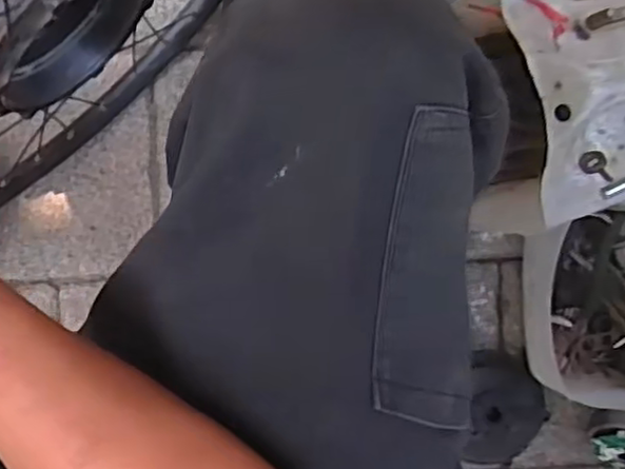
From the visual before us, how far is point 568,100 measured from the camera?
50.7 cm

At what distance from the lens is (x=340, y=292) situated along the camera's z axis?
30.2 centimetres

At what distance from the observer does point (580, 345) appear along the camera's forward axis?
32.98 inches

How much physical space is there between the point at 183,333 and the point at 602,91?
0.333 m

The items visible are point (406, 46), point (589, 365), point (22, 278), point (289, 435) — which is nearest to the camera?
point (406, 46)

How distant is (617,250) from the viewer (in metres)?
0.805

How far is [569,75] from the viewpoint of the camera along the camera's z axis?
1.644 feet

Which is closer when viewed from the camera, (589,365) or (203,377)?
(203,377)

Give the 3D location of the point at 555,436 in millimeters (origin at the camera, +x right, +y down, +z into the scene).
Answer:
(278, 234, 860)

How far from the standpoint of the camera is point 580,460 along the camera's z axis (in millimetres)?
874

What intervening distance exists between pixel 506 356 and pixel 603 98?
418 mm

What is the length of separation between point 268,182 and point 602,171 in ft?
1.093

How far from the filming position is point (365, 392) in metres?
0.318

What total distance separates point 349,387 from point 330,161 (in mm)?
102

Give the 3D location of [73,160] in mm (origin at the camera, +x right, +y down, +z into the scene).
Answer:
(-263, -81, 760)

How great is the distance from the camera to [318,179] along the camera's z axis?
29.0 cm

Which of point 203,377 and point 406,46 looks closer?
point 406,46

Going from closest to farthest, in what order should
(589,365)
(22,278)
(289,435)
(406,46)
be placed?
(406,46) < (289,435) < (22,278) < (589,365)

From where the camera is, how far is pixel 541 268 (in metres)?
0.755

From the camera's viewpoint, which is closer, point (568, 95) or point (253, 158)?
point (253, 158)

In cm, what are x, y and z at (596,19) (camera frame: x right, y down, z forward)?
(20.5, -15.7, 54.2)

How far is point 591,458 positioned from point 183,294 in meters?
0.700

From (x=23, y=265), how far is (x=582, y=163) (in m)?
0.570
